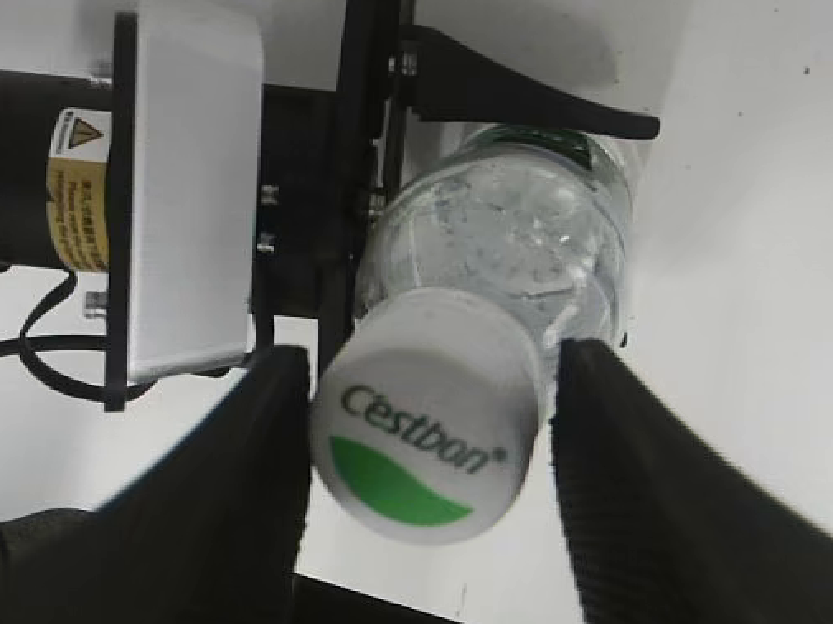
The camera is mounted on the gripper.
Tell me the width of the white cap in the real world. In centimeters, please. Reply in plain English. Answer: A grasp on the white cap requires a jaw opening of about 2.9 cm.
